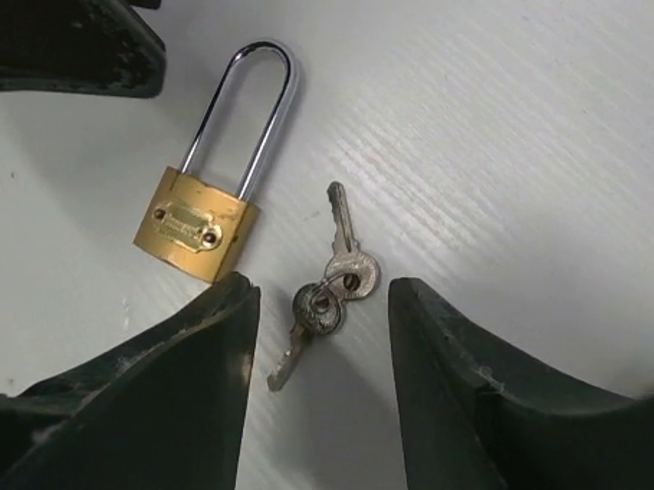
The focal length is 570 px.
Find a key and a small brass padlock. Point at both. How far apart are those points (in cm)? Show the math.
Key: at (358, 266), depth ≈ 15.9 cm
Small brass padlock: at (196, 226), depth ≈ 16.3 cm
Difference in the image plane ≈ 4.8 cm
Depth difference = 16.3 - 15.9 = 0.4 cm
Straight-line distance = √(difference in the image plane² + depth difference²) = √(4.8² + 0.4²) = 4.8 cm
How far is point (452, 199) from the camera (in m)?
0.156
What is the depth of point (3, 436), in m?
0.041
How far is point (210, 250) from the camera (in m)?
0.162
